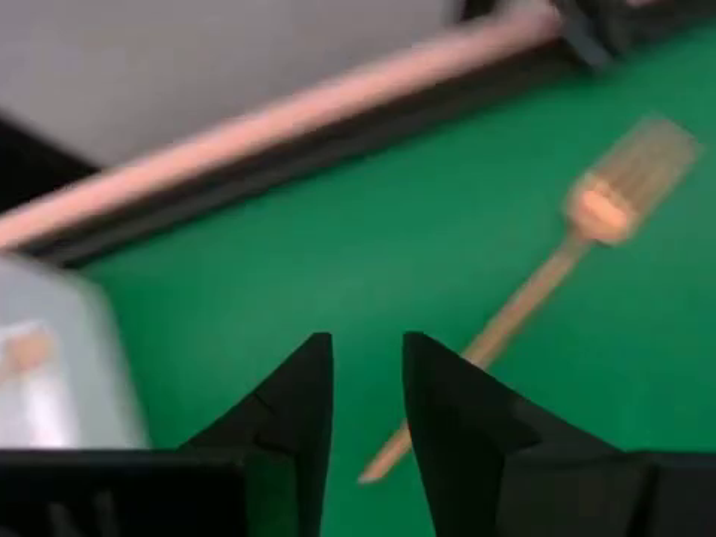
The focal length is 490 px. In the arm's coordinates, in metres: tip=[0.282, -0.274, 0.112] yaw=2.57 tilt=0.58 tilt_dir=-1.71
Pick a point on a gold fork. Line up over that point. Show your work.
Gold fork: pixel (622, 187)
Where the gripper would land: (411, 350)
Error right in the picture ≈ 0.089 m
Error up in the picture ≈ 0.068 m
Picture right, in the arm's axes = (cos(yaw), sin(yaw)) = (cos(2.57), sin(2.57)) = (-0.841, 0.541)
Picture up, in the arm's axes = (-sin(yaw), cos(yaw)) = (-0.541, -0.841)
Move = error right × picture right + error up × picture up = 0.089 × (-0.841, 0.541) + 0.068 × (-0.541, -0.841) = (-0.112, -0.009) m
Goal = tip + move = (0.282, -0.274) + (-0.112, -0.009) = (0.170, -0.283) m
Length of the move = √((-0.112)² + (-0.009)²) = 0.112 m
Lined up already (within 0.02 m)? 0.112 ≥ 0.02, so no
